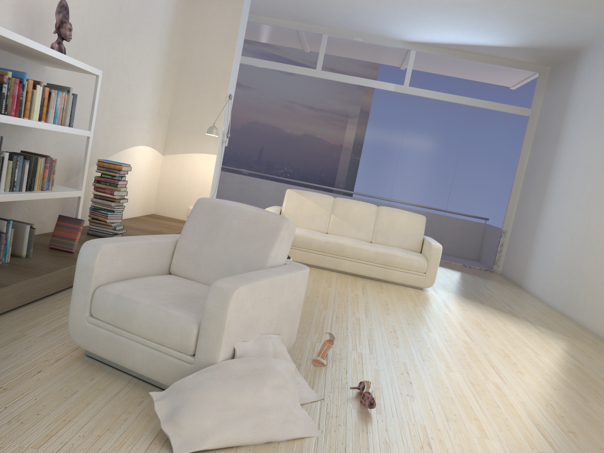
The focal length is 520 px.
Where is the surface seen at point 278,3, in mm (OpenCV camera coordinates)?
(-365, -3488, 8195)

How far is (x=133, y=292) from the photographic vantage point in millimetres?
2527

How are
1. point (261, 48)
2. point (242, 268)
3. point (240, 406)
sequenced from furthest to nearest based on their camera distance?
point (261, 48)
point (242, 268)
point (240, 406)

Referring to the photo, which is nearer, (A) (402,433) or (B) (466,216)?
(A) (402,433)

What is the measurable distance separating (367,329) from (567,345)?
6.91 feet

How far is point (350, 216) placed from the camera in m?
6.74

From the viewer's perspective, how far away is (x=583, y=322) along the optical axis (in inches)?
232

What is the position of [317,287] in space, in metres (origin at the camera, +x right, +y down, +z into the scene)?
(0.15, 0.61, 5.22)

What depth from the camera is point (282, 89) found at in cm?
1441

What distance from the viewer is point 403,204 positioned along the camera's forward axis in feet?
30.2

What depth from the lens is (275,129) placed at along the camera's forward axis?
1454 centimetres

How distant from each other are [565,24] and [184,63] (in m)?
4.91

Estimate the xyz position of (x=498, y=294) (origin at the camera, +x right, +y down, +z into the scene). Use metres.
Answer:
(2.61, 0.91, 6.95)

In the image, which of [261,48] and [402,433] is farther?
[261,48]

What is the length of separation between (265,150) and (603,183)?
9.66 metres

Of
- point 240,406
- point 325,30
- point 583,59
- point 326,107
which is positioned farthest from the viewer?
point 326,107

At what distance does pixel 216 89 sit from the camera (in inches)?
265

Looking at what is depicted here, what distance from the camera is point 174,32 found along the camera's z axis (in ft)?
21.0

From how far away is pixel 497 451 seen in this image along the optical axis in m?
2.47

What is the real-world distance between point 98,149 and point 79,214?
49.6 inches

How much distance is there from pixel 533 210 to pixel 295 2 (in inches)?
192

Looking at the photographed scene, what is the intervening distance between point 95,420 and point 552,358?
365 cm

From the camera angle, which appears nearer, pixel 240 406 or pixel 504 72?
pixel 240 406
